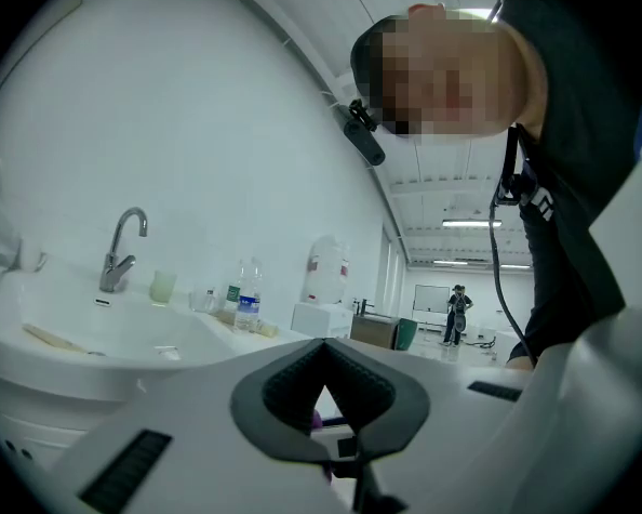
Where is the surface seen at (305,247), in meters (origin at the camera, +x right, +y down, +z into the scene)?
(-0.107, -0.067, 1.110)

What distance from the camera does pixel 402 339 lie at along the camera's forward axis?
2657 millimetres

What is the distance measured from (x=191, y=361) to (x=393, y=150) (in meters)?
2.720

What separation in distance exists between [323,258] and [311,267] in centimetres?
11.1

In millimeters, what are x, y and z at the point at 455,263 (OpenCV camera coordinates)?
(3852, 167, 3895)

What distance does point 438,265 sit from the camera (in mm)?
4236

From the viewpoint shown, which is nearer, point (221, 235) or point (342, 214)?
point (221, 235)

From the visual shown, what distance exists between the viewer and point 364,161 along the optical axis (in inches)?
82.48

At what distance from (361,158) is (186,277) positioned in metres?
2.312

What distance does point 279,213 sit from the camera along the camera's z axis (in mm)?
920

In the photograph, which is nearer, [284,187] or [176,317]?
[176,317]

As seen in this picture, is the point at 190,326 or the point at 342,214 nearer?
the point at 190,326

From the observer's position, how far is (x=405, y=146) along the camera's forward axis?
70.49 inches

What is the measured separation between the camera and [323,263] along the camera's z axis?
1037mm

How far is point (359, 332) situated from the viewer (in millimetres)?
1496

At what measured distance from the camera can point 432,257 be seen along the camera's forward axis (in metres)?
4.175

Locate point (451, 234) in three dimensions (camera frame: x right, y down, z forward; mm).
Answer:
(3176, -572, 3353)

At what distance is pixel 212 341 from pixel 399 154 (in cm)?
267.5

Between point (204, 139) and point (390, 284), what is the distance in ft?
13.297

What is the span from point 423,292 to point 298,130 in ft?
15.889

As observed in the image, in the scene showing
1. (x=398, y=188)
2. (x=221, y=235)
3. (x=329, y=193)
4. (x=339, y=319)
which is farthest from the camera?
(x=398, y=188)

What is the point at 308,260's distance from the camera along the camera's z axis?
114.1 cm

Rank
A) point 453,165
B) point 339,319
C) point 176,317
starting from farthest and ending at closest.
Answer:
1. point 453,165
2. point 339,319
3. point 176,317
